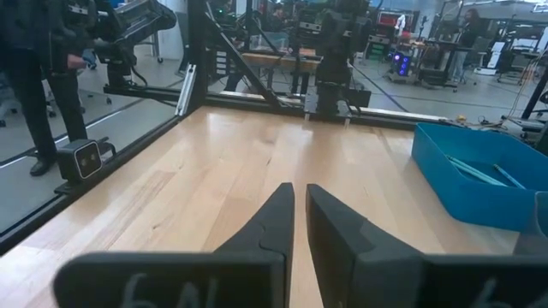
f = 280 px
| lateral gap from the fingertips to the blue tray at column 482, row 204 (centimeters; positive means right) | 27.0 |
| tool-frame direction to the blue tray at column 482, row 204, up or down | down |
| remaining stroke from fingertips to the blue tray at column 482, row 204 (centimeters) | 22.6 |
